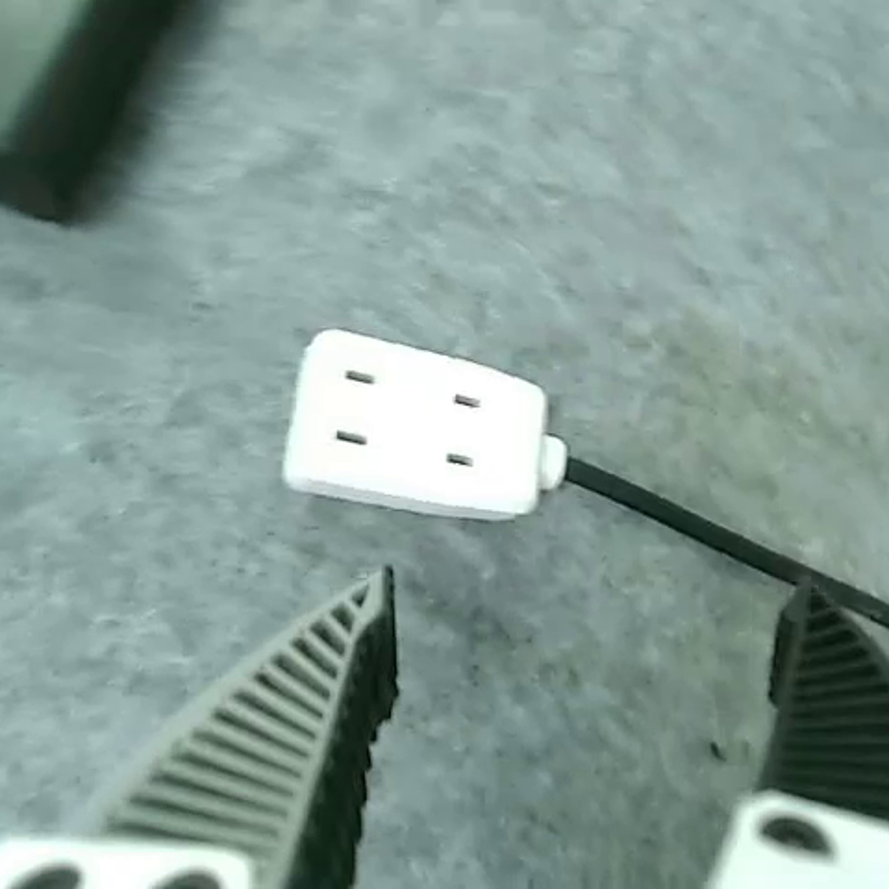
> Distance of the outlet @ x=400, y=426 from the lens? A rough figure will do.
16 centimetres.
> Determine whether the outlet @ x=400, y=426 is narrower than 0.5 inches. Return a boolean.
false
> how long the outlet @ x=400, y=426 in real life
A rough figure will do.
It measures roughly 6 centimetres.
